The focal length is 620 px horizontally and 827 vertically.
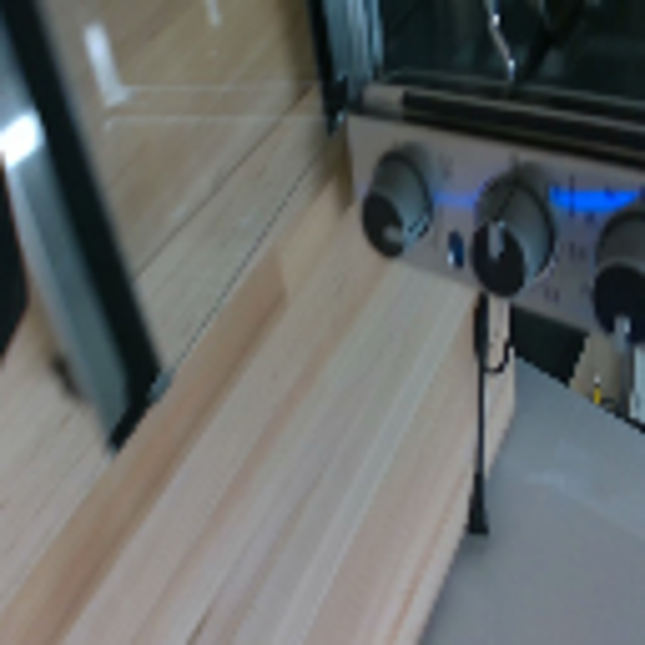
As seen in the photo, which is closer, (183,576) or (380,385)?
(183,576)

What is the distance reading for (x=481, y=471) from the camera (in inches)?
27.60

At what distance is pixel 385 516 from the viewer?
1.734ft

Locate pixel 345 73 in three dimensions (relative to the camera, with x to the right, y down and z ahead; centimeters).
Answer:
(1.2, -10.3, 34.7)

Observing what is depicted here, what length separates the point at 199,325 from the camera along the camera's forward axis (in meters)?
0.315

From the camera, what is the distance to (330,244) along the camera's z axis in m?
0.395

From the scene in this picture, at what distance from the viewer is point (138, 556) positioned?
1.023ft

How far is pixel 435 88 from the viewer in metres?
0.330

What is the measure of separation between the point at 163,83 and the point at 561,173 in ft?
0.604

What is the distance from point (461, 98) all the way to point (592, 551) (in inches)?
20.52

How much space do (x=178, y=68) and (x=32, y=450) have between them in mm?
137

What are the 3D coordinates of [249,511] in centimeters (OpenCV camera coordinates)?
(-4.5, 8.6, 37.7)

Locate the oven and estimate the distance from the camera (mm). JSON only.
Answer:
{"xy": [506, 153], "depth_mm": 304}

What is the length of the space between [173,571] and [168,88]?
187 mm

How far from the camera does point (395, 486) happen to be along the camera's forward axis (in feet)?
1.755

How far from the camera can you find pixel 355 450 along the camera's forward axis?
0.470 metres

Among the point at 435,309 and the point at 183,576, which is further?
the point at 435,309

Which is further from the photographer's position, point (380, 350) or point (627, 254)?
point (380, 350)
